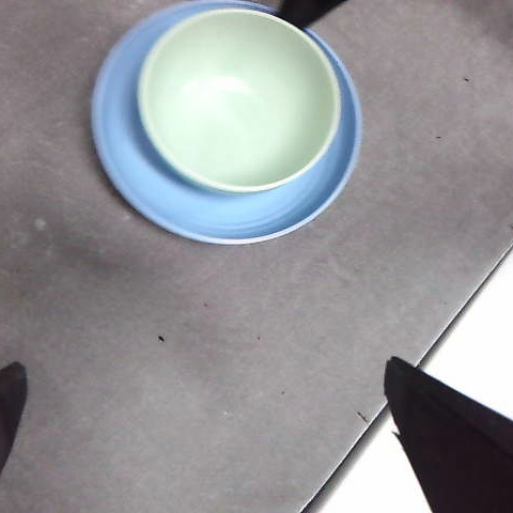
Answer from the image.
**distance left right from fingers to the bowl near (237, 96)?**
right: 25 mm

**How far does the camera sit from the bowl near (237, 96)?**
430 mm

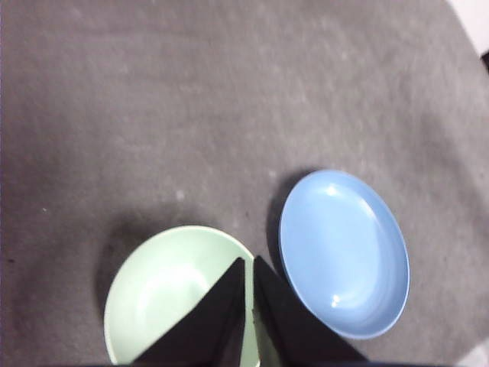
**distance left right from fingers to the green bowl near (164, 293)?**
left: 80 mm

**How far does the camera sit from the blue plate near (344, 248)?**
437 mm

